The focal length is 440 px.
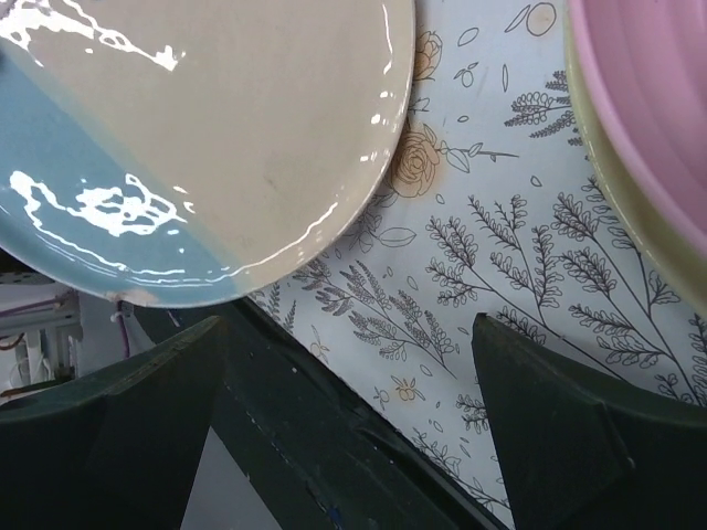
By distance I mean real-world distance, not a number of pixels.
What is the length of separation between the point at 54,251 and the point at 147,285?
1.60 inches

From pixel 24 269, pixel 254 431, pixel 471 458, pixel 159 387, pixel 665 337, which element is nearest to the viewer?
pixel 159 387

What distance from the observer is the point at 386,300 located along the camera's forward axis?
193mm

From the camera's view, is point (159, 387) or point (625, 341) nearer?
point (159, 387)

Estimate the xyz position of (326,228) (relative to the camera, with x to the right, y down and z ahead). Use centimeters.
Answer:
(-1.1, -1.7, 17.6)

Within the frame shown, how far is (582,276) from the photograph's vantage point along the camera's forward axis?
130mm

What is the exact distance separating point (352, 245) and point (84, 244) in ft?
0.387

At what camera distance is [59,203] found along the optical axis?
0.601ft

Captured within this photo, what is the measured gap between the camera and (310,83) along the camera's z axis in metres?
0.165

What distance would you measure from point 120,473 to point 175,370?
28 mm

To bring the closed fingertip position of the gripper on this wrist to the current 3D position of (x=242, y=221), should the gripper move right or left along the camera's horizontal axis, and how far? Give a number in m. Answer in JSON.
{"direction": "left", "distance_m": 0.048}

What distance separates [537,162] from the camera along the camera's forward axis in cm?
13.6

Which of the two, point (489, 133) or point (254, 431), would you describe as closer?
point (489, 133)

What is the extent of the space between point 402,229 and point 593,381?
4.15 inches

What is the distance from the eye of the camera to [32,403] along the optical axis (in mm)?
76

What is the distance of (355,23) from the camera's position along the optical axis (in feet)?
0.526

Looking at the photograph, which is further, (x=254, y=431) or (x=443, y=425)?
(x=254, y=431)

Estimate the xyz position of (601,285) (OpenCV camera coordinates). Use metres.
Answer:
(0.073, 0.005, 0.127)

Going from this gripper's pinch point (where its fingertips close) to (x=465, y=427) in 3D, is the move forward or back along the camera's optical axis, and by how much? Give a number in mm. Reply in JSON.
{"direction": "forward", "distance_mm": 21}

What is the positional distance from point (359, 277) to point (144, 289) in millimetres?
98

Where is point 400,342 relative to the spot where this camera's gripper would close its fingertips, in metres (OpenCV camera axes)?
(0.022, 0.013, 0.041)

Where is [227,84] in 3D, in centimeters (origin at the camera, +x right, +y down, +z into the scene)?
(-5.1, -7.5, 17.5)

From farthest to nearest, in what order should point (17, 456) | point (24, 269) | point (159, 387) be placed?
point (24, 269) > point (159, 387) > point (17, 456)

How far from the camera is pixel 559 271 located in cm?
13.6

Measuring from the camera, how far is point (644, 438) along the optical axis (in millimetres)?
61

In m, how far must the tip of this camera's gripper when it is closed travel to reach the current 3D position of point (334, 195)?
0.055

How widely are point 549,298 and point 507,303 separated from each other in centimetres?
1.5
